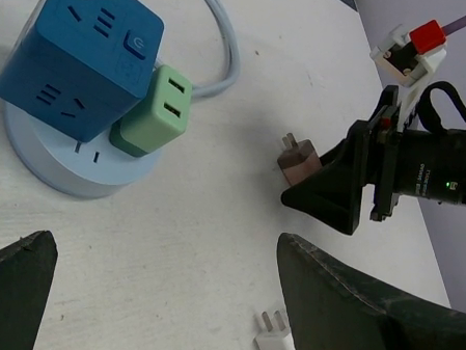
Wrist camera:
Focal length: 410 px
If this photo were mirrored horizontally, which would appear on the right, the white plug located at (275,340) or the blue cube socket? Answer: The blue cube socket.
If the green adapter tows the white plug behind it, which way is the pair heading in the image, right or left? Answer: Left.
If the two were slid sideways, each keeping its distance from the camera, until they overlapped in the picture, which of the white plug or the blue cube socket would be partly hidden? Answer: The white plug.
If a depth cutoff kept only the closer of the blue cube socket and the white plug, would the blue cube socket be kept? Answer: Yes.
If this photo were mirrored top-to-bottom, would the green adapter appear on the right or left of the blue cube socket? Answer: Right.
